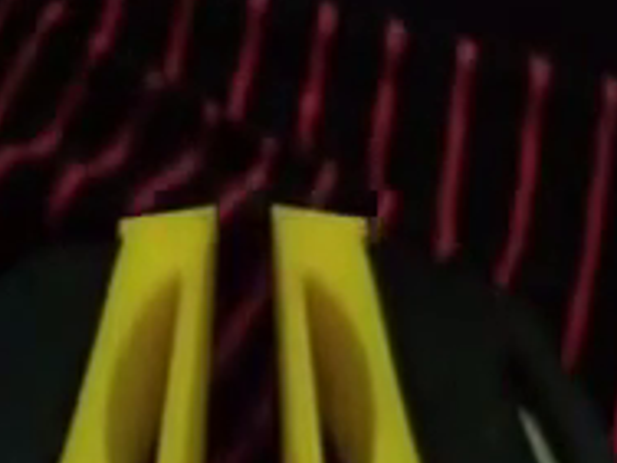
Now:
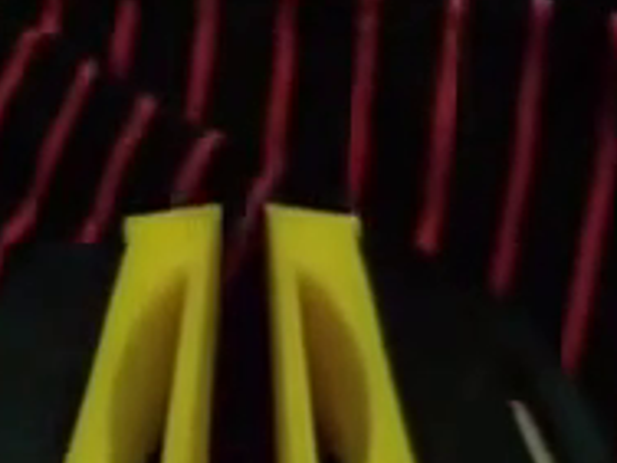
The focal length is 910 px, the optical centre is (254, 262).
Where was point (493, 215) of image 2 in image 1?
out of view
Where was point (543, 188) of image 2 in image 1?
out of view
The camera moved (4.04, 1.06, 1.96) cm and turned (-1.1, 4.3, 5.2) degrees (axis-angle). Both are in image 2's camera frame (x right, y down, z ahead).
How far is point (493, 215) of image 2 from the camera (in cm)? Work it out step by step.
Match in image 1: out of view, so can't triangulate
Depth by eye ≈ 18.8 cm
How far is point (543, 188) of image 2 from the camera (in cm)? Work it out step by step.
Match in image 1: out of view, so can't triangulate
Depth by eye ≈ 18.8 cm
